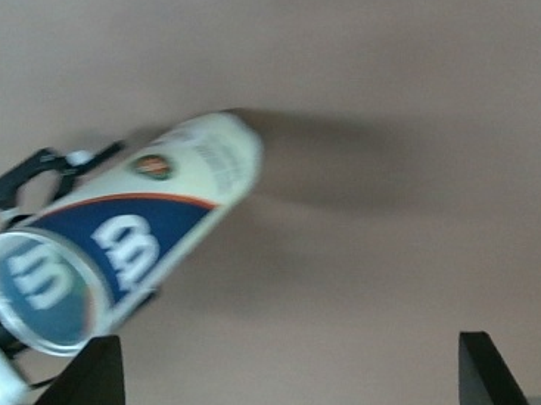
The can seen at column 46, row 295, relative to the gripper: left side or right side?
=> Left.
how far ahead of the gripper tips is the can along its axis
Round it. Spell it out.
=> Seven inches.
